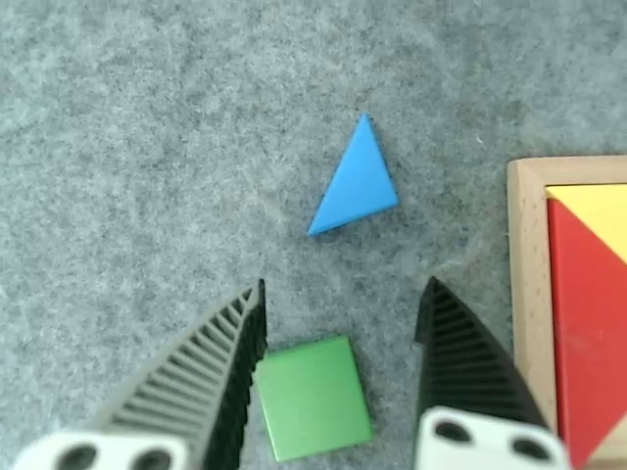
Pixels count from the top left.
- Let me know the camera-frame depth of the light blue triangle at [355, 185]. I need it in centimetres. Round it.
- About 15 cm.
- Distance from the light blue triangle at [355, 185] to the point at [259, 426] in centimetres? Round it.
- About 9 cm.
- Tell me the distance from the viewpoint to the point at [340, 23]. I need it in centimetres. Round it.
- About 16 cm.
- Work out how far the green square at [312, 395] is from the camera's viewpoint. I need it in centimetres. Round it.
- About 15 cm.
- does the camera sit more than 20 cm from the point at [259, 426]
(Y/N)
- N.
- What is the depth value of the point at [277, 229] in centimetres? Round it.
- About 16 cm.
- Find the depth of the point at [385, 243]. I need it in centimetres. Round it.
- About 16 cm.
